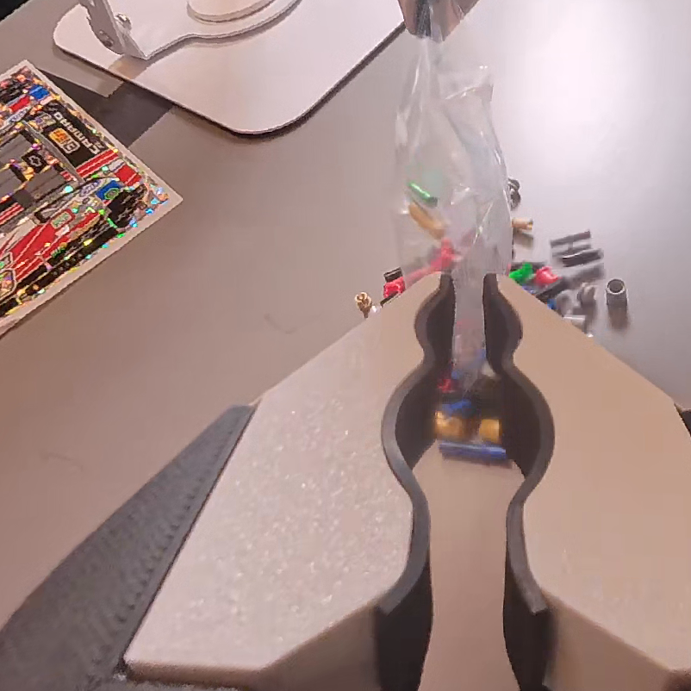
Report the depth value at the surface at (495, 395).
Its depth is about 23.3 centimeters.

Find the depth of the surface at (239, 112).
It's 37.3 centimeters away.

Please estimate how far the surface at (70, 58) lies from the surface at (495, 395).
Just about 36.9 centimeters.

